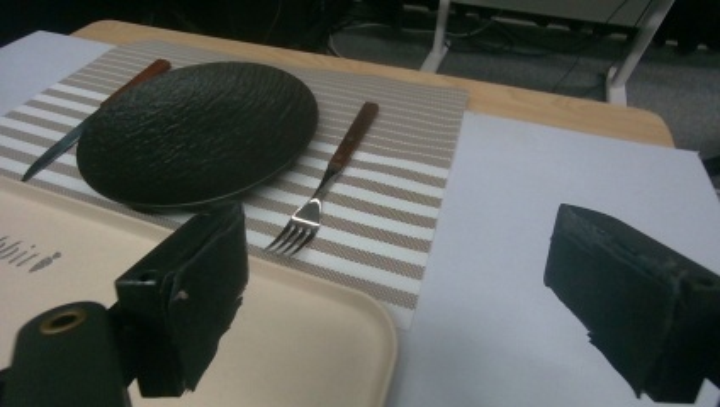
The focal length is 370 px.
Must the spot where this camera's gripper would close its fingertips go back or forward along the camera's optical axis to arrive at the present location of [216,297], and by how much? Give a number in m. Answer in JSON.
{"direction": "back", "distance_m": 0.035}

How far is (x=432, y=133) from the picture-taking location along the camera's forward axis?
356mm

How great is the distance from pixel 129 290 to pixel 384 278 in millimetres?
203

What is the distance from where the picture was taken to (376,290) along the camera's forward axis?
0.247m

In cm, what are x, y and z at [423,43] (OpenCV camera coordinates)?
(32.3, -79.9, 181.8)

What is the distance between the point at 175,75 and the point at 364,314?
0.325 meters

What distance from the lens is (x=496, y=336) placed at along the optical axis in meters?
0.227

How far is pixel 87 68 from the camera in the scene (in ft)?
1.443

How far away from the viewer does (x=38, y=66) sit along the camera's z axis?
445 mm

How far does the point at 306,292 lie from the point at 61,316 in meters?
0.186

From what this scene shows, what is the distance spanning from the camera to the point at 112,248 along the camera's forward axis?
0.873ft

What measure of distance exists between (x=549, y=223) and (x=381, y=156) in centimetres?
14.8

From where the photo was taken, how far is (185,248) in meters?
0.070

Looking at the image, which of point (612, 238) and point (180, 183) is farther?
point (180, 183)

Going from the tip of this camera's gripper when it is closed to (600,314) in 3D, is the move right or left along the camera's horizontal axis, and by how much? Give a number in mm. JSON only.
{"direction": "right", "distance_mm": 42}

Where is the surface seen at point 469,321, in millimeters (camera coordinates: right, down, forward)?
(70, 74, 233)

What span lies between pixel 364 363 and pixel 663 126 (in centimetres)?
41.3

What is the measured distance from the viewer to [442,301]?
242 mm

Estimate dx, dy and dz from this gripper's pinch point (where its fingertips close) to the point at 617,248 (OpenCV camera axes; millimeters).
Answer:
(42, 0, -40)

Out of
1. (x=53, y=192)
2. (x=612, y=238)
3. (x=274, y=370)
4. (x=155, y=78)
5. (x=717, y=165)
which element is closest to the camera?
(x=612, y=238)

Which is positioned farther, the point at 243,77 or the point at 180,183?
the point at 243,77

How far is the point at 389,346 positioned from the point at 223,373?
9.7cm

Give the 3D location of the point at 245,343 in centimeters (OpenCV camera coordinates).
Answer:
(-6.8, 8.4, 22.2)

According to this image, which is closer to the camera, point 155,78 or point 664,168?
point 664,168

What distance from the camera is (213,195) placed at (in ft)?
0.898

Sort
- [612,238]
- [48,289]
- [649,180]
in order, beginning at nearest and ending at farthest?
[612,238]
[48,289]
[649,180]

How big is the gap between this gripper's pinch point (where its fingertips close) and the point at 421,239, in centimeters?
16.7
